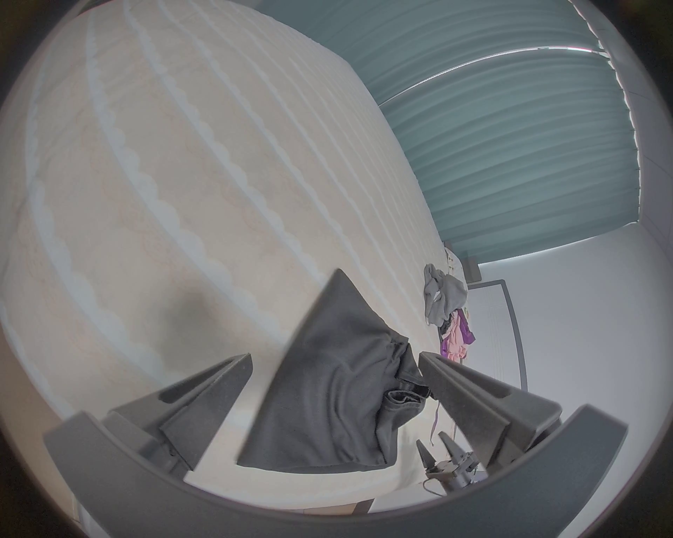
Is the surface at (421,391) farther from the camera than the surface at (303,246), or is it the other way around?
the surface at (421,391)
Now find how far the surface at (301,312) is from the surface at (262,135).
20.6 cm
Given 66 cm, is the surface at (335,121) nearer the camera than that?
yes
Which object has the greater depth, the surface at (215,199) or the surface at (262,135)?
the surface at (262,135)
